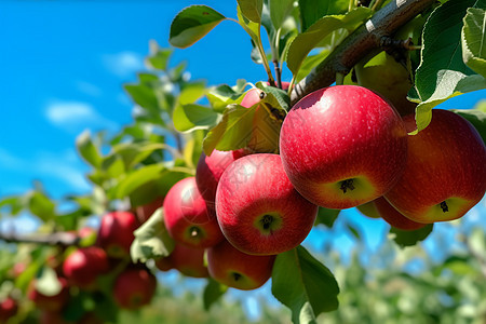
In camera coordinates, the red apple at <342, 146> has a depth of 371 mm.
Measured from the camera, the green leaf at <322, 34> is 413 mm away.
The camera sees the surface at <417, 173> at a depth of 399 mm.
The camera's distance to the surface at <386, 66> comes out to 430 mm.
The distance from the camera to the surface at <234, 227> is 422 mm.
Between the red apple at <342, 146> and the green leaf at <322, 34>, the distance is 87 mm.
